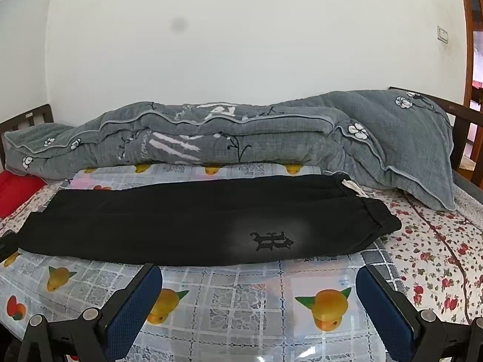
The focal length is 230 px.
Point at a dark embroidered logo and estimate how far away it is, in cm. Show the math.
Location: (272, 241)
Opposite edges: (255, 242), (293, 241)
Apparent span = sqrt((293 - 255)**2 + (242 - 241)**2) = 38 px
True span ~ 6.5 cm
Depth = focal length * true span / apparent span = 230 * 6.5 / 38 = 39.3 cm
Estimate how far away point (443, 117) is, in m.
0.521
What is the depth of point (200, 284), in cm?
32.8
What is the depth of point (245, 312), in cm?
28.9
